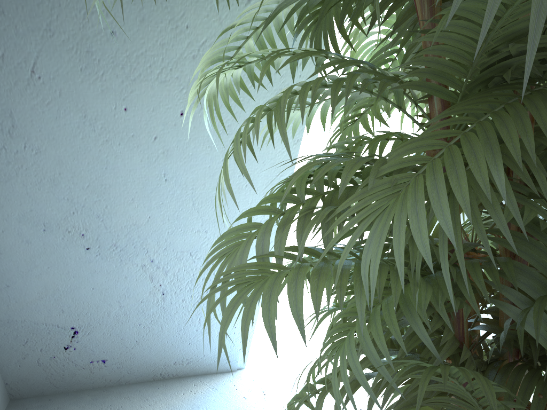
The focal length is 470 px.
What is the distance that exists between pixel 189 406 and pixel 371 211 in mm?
1969

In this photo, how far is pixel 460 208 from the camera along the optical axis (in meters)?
0.69

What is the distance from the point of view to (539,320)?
1.55ft

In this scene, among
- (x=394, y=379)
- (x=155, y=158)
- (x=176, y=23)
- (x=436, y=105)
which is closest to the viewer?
(x=394, y=379)

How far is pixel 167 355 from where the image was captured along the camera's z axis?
2264mm

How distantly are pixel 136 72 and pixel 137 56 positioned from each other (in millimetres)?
47

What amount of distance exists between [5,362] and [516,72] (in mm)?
2195

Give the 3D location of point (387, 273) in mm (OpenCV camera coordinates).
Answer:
(116, 70, 484)

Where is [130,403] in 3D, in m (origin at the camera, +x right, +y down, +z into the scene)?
(-0.65, 0.90, 2.15)

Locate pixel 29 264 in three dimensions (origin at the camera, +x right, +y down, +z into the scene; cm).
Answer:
(-86, 21, 168)

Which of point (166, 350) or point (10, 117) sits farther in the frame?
point (166, 350)

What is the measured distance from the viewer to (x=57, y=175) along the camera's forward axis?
1467 millimetres

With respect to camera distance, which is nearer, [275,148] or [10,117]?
[10,117]

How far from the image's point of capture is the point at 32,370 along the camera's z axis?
2089 mm

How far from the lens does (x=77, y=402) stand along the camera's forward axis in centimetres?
217

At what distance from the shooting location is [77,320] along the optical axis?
6.36 feet

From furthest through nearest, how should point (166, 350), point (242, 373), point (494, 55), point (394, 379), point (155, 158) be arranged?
point (242, 373) > point (166, 350) > point (155, 158) > point (494, 55) > point (394, 379)

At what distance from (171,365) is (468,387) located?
79.8 inches

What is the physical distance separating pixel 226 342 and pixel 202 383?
0.25 m

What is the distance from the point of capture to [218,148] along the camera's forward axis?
60.8 inches

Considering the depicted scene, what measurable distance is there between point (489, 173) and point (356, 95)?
26 cm

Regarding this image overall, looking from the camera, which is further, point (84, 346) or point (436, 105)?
point (84, 346)

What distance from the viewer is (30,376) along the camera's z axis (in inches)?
83.2
